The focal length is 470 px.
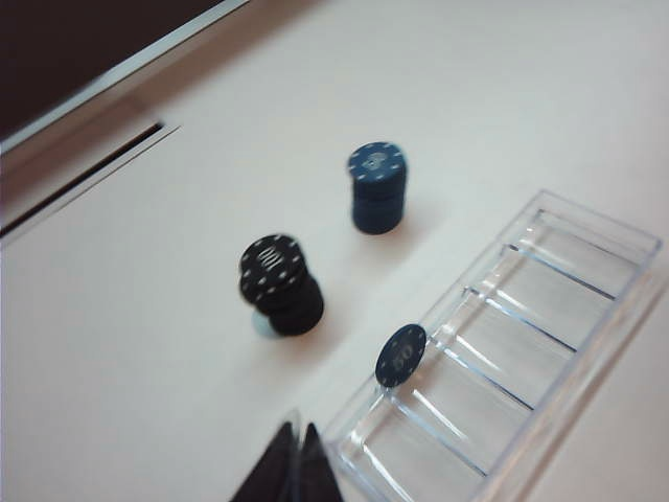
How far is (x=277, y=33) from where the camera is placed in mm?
561

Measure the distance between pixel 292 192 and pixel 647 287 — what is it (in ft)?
0.838

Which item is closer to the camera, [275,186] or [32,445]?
[32,445]

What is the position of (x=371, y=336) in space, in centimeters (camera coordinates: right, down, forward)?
(1.7, 5.2, 29.4)

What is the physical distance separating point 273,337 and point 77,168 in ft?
1.010

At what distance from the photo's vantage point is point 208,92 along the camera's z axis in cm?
51.3

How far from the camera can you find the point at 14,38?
46.3 centimetres

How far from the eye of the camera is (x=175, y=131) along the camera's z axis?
0.480 meters

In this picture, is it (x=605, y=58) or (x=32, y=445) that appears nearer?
(x=32, y=445)

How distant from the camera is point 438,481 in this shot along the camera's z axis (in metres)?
0.237

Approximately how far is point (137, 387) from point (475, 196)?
0.265 m

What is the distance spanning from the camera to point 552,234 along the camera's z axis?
1.021ft

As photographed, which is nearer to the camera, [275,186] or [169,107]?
[275,186]

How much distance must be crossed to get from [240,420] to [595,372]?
0.650ft

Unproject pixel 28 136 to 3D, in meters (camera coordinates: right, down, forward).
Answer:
(-0.353, -0.130, 0.534)

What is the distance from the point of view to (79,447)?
291 mm

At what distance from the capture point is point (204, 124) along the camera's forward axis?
0.477 meters
